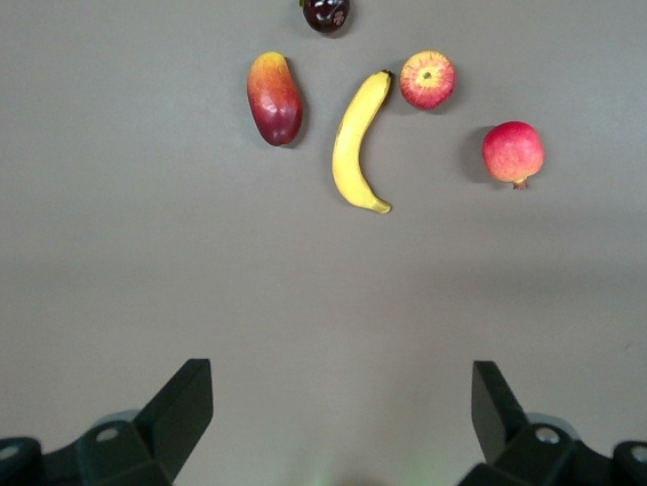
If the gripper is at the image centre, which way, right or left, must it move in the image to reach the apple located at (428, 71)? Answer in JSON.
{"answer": "right"}
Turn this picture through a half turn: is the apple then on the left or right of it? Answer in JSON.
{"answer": "left"}
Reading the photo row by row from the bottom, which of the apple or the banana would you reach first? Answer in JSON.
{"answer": "the banana"}
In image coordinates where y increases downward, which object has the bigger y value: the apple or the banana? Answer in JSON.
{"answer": "the banana"}
